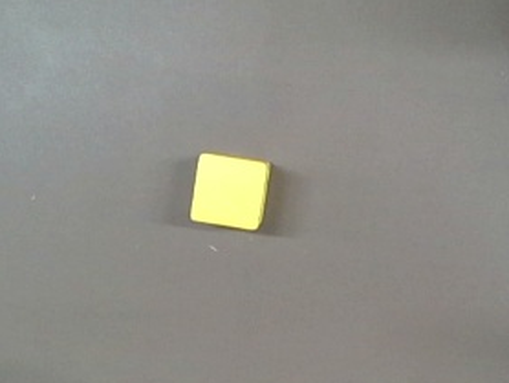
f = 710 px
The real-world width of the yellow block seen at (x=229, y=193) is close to 5.3 centimetres.
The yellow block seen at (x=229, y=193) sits 51.4 centimetres from the camera.
